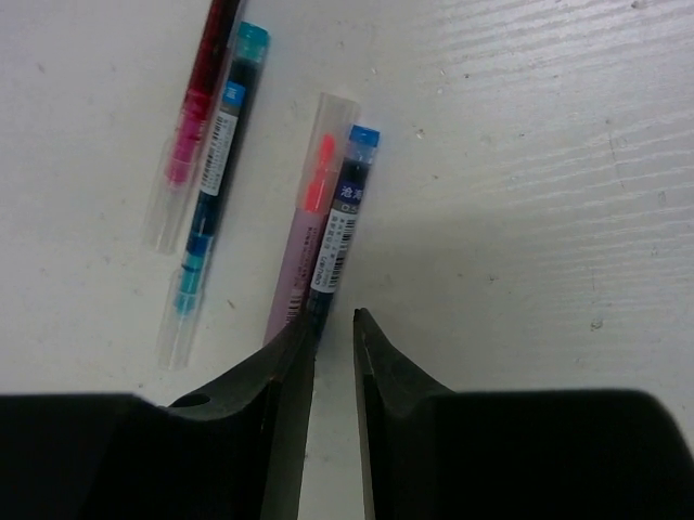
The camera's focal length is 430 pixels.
Input: How far away from the viewer does the blue pen located at <342, 217> sit? Round it.
Output: ~0.15m
Input: Looking at this photo, what's the depth of the point at <301, 206>? Round it.
Output: ~0.16m
Input: What's the range from the camera to the point at <52, 237>? Round it.
Output: ~0.21m
Input: Is the point at <210, 252> farther from the camera than the point at <452, 317>, or is it the other way around?
Output: the point at <210, 252>
Input: Could you check if the point at <599, 243> is closer to the camera than 0.06m? True or false?
Output: false
Input: Now determine: the point at <73, 35> or the point at <290, 369>, which is farther from the camera?
Output: the point at <73, 35>
